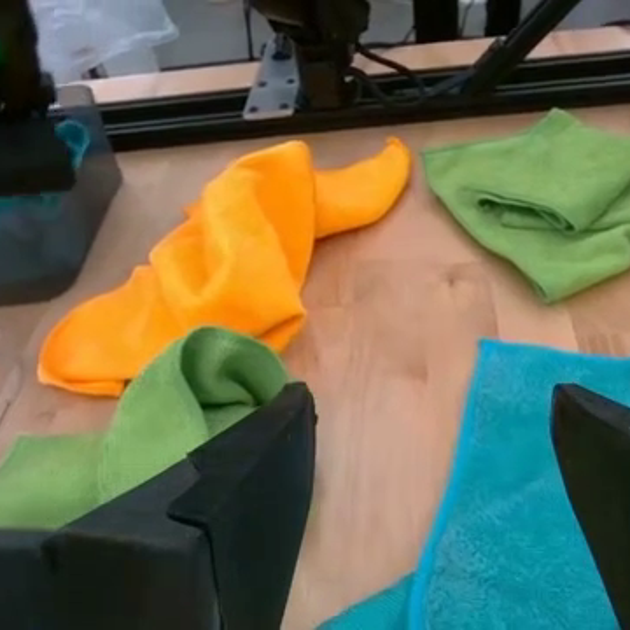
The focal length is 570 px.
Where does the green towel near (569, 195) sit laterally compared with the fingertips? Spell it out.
twelve centimetres right
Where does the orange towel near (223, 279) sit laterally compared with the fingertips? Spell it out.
ten centimetres left
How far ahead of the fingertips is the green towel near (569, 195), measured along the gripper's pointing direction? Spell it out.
thirty-one centimetres
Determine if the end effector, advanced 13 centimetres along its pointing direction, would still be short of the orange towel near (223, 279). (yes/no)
yes
